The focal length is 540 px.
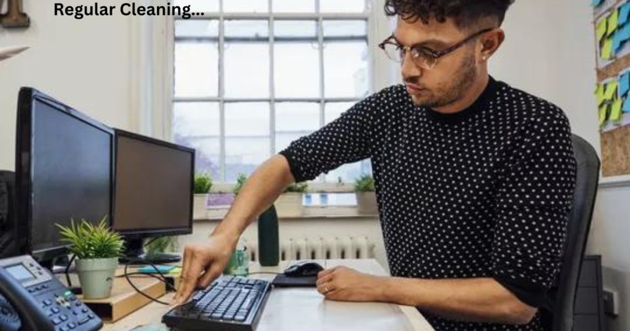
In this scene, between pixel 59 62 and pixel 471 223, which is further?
pixel 59 62

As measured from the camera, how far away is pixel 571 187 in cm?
100

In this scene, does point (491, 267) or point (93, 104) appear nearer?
point (491, 267)

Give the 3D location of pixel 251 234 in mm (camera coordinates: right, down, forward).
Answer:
(-283, 305, 2391)

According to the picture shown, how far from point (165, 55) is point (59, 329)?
85.5 inches

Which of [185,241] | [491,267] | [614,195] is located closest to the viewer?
[491,267]

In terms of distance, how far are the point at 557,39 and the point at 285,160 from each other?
5.46 ft

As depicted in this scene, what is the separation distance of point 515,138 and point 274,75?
1808 mm

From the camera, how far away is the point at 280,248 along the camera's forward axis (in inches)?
92.0

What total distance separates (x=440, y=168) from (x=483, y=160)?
3.5 inches

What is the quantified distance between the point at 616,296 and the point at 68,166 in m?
1.79

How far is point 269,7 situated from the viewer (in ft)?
8.86

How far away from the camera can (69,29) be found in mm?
2432

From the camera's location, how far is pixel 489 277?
97 centimetres

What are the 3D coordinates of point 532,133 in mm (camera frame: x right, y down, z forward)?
(406, -59, 1006)

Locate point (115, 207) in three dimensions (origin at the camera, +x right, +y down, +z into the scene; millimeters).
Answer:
(-520, 109, 1408)

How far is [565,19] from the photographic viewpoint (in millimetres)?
2268

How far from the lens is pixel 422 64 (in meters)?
1.04

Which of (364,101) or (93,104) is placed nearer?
(364,101)

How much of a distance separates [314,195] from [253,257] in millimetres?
460

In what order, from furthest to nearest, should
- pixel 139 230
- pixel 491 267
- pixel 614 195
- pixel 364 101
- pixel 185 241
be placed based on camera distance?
pixel 185 241
pixel 614 195
pixel 139 230
pixel 364 101
pixel 491 267

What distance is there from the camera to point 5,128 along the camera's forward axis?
2.40 meters

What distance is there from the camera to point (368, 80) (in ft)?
8.86
